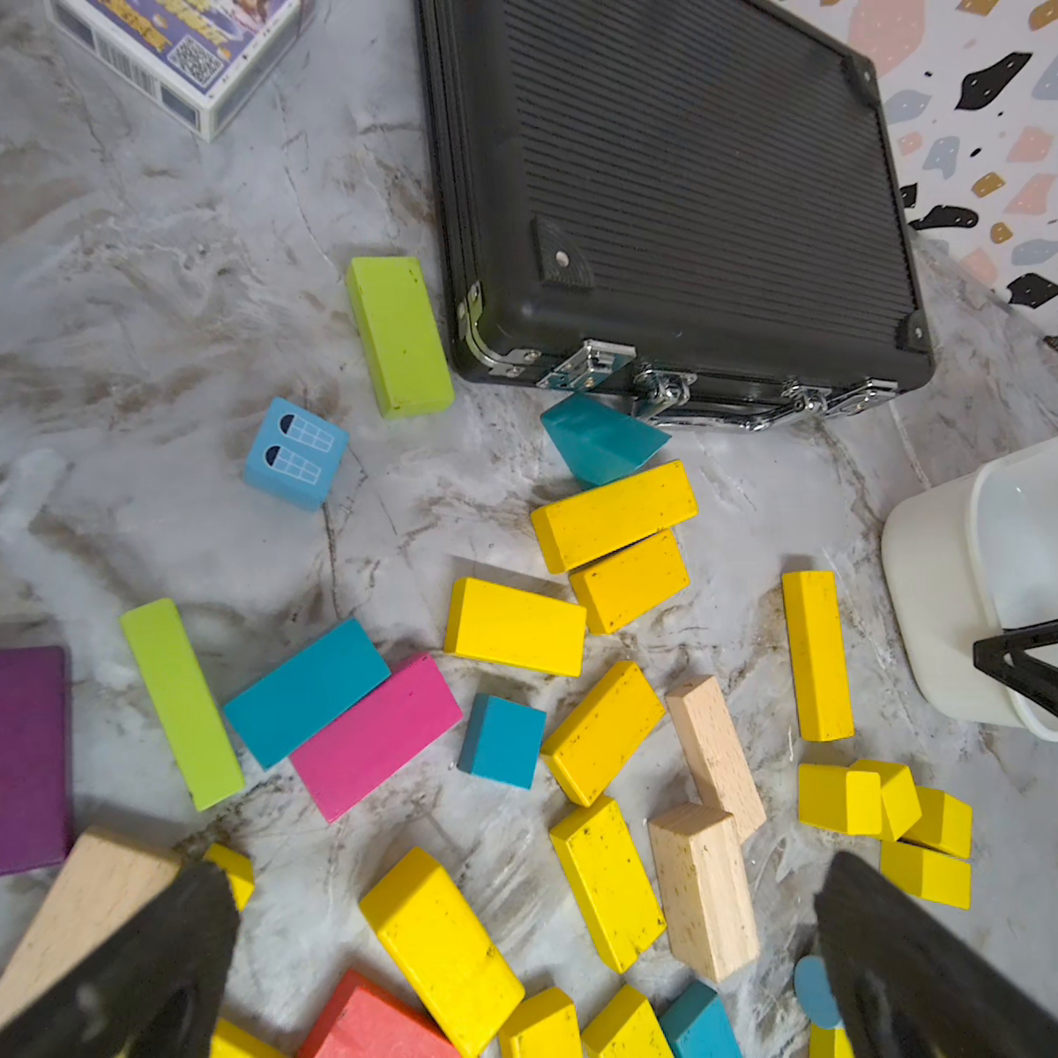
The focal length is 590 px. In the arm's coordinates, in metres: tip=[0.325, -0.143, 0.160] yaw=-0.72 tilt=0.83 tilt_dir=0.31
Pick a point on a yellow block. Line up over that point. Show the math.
Yellow block: at (420, 916)
Going straight down, the gripper lands at: (340, 780)
Gap right in the picture ≈ 0.028 m
Gap up in the picture ≈ -0.042 m
Picture right, in the arm's axes = (cos(yaw), sin(yaw)) = (cos(-0.72), sin(-0.72)) = (0.752, -0.659)
Picture up, in the arm's axes = (-sin(yaw), cos(yaw)) = (0.659, 0.752)
Move = gap right * picture right + gap up * picture up = 0.028 * (0.752, -0.659) + (-0.042) * (0.659, 0.752) = (-0.007, -0.050) m
Target = tip + move = (0.325, -0.143) + (-0.007, -0.050) = (0.318, -0.193) m
Length of the move = sqrt((-0.007)^2 + (-0.050)^2) = 0.050 m
Lined up to begin with (within 0.02 m)? 0.050 >= 0.02, so no
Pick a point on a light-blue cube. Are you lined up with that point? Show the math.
Light-blue cube: at (297, 453)
Going straight down, the gripper lands at: (340, 780)
Gap right in the picture ≈ -0.023 m
Gap up in the picture ≈ 0.108 m
Picture right, in the arm's axes = (cos(yaw), sin(yaw)) = (cos(-0.72), sin(-0.72)) = (0.752, -0.659)
Picture up, in the arm's axes = (-sin(yaw), cos(yaw)) = (0.659, 0.752)
Move = gap right * picture right + gap up * picture up = -0.023 * (0.752, -0.659) + 0.108 * (0.659, 0.752) = (0.054, 0.096) m
Target = tip + move = (0.325, -0.143) + (0.054, 0.096) = (0.379, -0.047) m
Length of the move = sqrt(0.054^2 + 0.096^2) = 0.110 m
Lined up (within 0.02 m)? 0.110 >= 0.02, so no
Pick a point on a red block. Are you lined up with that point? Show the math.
Red block: at (368, 1026)
Going straight down, the gripper lands at: (340, 780)
Gap right in the picture ≈ 0.016 m
Gap up in the picture ≈ -0.077 m
Picture right, in the arm's axes = (cos(yaw), sin(yaw)) = (cos(-0.72), sin(-0.72)) = (0.752, -0.659)
Picture up, in the arm's axes = (-sin(yaw), cos(yaw)) = (0.659, 0.752)
Move = gap right * picture right + gap up * picture up = 0.016 * (0.752, -0.659) + (-0.077) * (0.659, 0.752) = (-0.039, -0.068) m
Target = tip + move = (0.325, -0.143) + (-0.039, -0.068) = (0.286, -0.211) m
Length of the move = sqrt((-0.039)^2 + (-0.068)^2) = 0.078 m
Lined up (within 0.02 m)? 0.078 >= 0.02, so no
